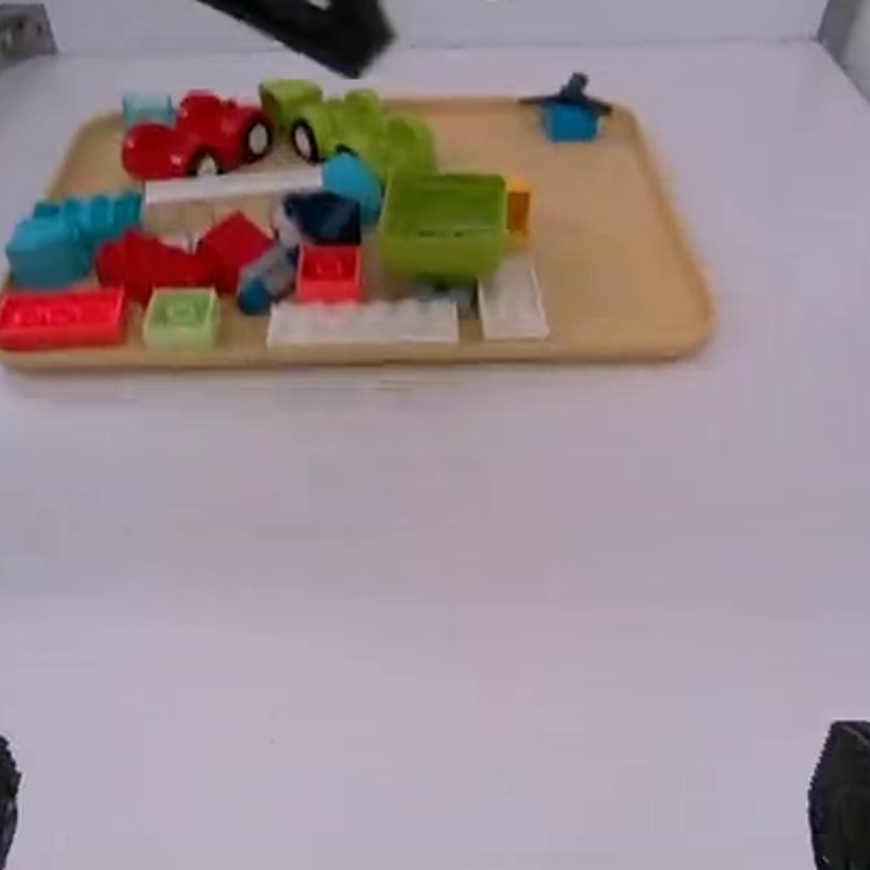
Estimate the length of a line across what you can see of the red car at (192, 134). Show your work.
True size ≈ 9.6 cm
Edges: (122, 143), (271, 125)
Apparent size = √((271 − 122)² + (143 − 125)²) = 150 px
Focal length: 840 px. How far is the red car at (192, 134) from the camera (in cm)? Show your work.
Distance from the camera = focal length × true size / apparent size = 840 × 9.6 / 150 = 53.8 cm
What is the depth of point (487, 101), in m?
0.599
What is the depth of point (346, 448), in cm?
38.6
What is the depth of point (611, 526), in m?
0.355
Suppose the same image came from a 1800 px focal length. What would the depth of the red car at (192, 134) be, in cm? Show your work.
Distance from the camera = focal length × true size / apparent size = 1800 × 9.6 / 150 = 115.2 cm
